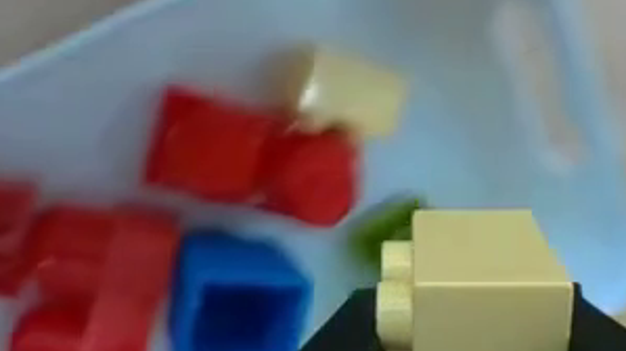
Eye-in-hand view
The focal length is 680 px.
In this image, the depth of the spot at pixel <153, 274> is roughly 19.3 cm.
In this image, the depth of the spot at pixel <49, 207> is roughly 21.8 cm.
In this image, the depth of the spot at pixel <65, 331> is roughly 19.5 cm.
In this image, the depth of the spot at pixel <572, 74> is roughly 26.9 cm.
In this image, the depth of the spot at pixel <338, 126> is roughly 20.6 cm.
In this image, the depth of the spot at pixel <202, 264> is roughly 19.4 cm.
